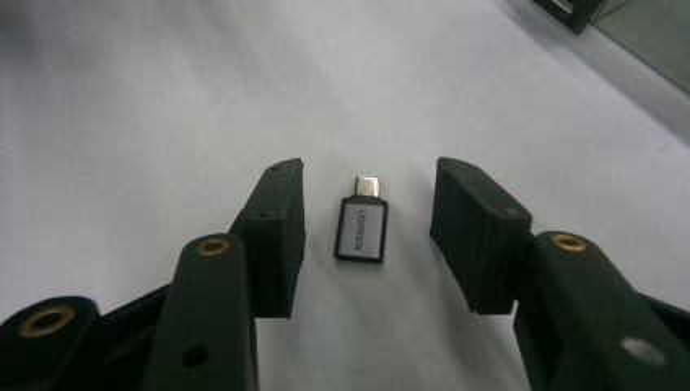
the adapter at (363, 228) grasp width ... 1.3 centimetres.
